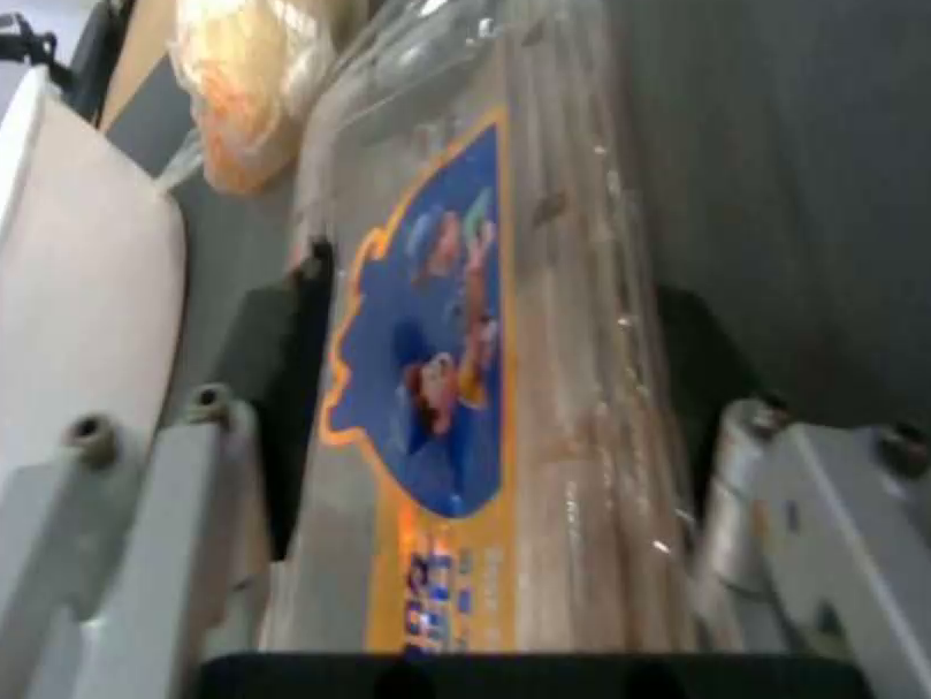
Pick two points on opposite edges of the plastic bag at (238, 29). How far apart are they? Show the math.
Real size ≈ 6.9 cm
Edge pixels: (176, 20), (339, 46)
Apparent size = √((339 - 176)² + (46 - 20)²) = 165 px
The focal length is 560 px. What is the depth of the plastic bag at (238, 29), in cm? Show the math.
Distance = focal length × real size / apparent size = 560 × 6.9 / 165 = 23.4 cm
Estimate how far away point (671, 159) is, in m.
0.13
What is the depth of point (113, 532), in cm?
8.1
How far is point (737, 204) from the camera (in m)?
0.12
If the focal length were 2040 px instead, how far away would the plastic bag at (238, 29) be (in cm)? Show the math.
Distance = focal length × real size / apparent size = 2040 × 6.9 / 165 = 85.3 cm
